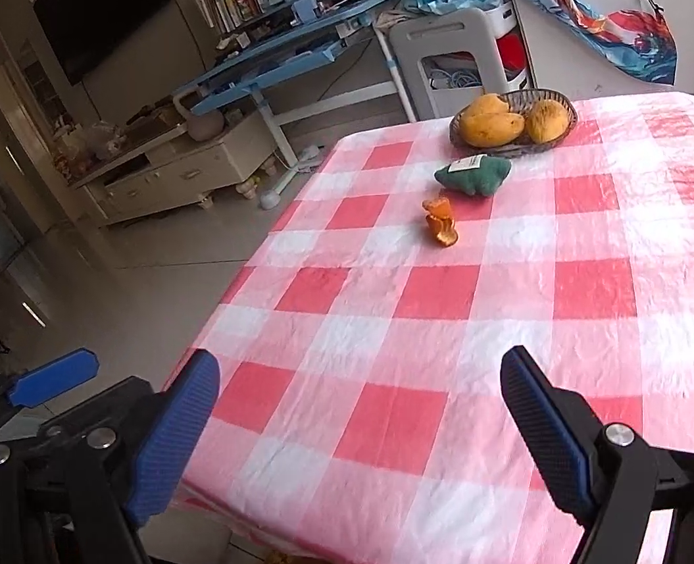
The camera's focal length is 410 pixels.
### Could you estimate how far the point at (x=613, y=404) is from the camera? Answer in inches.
6.8 inches

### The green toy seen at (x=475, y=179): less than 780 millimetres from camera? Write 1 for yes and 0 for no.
1

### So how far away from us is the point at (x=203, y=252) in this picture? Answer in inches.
60.5 inches

